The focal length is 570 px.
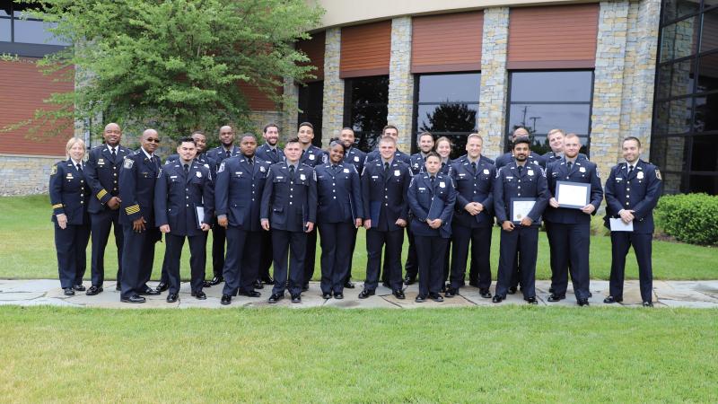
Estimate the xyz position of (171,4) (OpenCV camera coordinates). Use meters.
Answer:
(-5.26, -5.56, 16.14)

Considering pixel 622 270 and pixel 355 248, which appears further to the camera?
pixel 355 248

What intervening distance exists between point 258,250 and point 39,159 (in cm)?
1828

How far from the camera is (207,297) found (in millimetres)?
7148

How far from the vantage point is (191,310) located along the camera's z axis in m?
6.39

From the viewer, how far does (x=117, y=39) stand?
17.3 m

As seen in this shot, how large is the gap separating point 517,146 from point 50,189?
5.86 m

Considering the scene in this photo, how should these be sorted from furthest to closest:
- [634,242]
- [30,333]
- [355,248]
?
1. [355,248]
2. [634,242]
3. [30,333]

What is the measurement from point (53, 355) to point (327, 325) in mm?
2463

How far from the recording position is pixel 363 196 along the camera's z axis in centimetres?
725

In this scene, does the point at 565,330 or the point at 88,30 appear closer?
the point at 565,330

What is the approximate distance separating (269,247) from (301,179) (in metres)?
1.57

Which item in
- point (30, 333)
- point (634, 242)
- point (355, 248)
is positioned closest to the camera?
point (30, 333)

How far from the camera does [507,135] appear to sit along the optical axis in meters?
17.0

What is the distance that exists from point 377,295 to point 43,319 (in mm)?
3810

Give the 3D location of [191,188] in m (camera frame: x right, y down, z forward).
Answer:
(-2.02, -0.16, 6.91)

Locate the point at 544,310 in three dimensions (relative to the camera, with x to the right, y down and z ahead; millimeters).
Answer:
(2149, 1254, 6656)

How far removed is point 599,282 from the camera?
28.3 feet

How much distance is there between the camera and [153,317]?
237 inches

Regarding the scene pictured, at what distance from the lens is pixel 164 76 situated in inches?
679

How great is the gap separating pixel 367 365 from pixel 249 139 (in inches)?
140

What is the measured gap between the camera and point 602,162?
15773mm

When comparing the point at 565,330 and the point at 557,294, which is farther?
the point at 557,294
